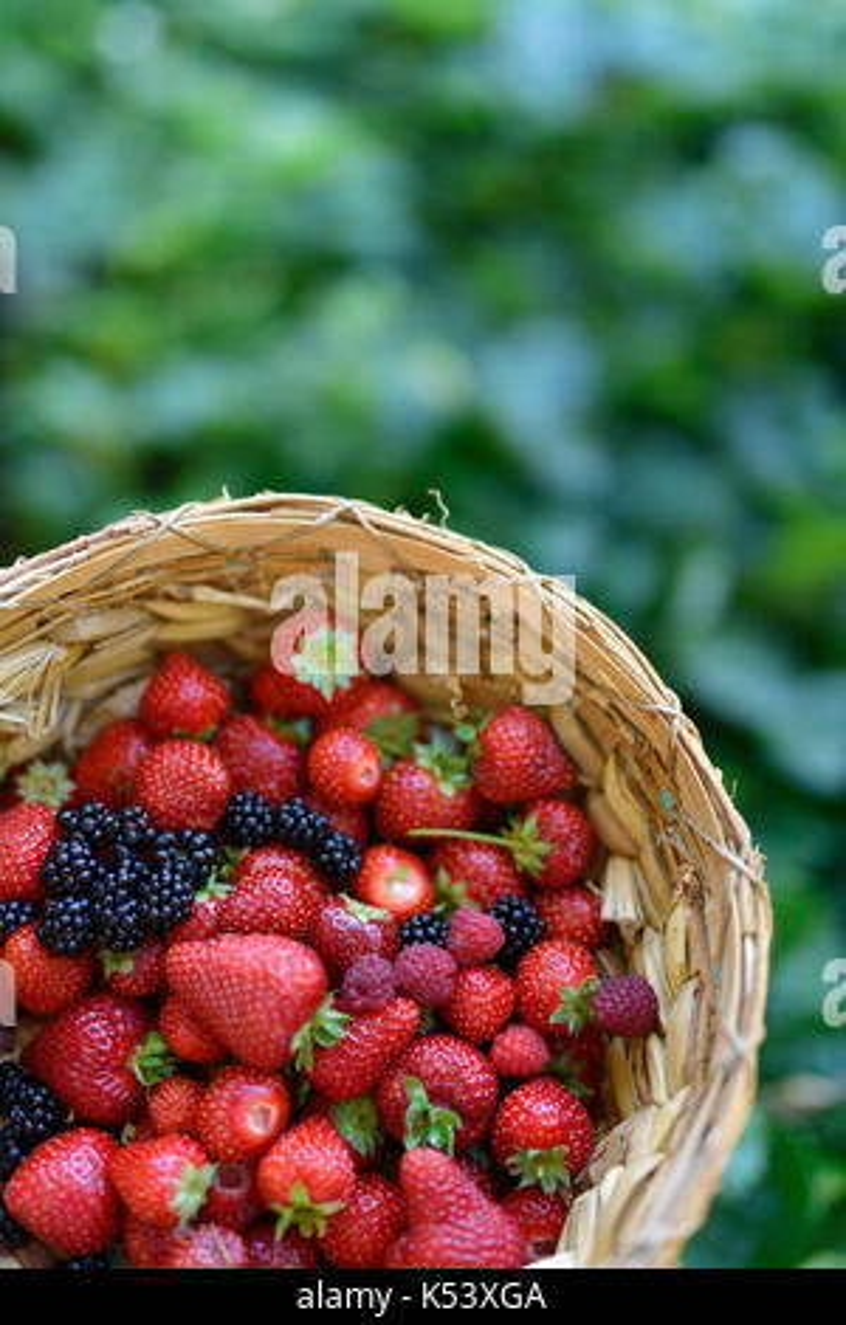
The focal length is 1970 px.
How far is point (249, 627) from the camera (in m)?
0.611
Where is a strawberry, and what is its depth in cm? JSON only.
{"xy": [249, 990], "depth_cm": 51.8}
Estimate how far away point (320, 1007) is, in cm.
52.9
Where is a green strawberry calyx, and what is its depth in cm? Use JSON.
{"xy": [427, 1120], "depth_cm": 53.6}
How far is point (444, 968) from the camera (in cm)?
54.3
